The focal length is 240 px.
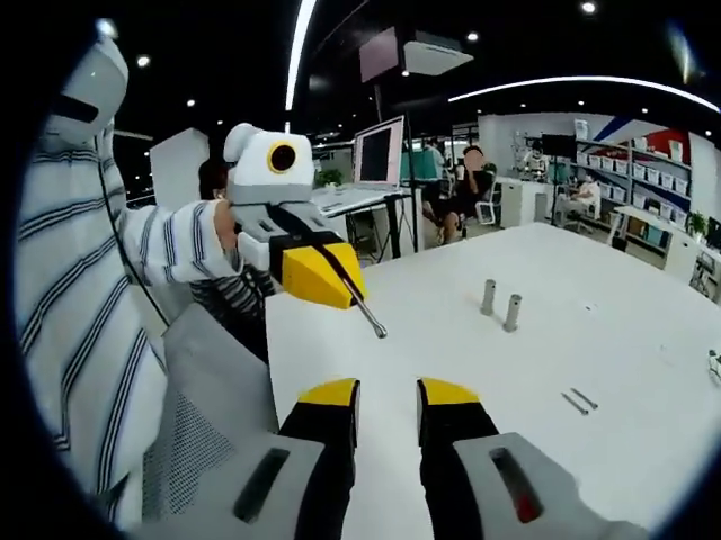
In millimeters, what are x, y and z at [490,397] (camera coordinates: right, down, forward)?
(146, 156, 252)

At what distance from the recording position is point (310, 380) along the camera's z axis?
0.317m

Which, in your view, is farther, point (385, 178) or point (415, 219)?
point (415, 219)

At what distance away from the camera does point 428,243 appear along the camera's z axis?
102.21 inches

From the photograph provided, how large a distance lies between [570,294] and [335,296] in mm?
546

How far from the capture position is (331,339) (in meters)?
0.403

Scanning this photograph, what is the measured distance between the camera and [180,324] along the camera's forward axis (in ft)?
0.751

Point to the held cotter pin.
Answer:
(363, 307)

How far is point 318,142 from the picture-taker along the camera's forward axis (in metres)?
4.709

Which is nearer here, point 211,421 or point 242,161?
point 242,161

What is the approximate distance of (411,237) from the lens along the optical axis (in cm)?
221.7

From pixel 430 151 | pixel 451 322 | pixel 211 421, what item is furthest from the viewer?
pixel 430 151

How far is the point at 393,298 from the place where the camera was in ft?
1.646

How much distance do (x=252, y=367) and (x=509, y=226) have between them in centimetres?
365.5

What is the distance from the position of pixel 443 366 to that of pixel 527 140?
240.99 inches

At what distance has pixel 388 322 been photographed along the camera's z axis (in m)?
0.430

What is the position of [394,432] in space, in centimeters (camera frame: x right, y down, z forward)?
(2.1, 18.1, 23.2)

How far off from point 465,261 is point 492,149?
19.903 feet
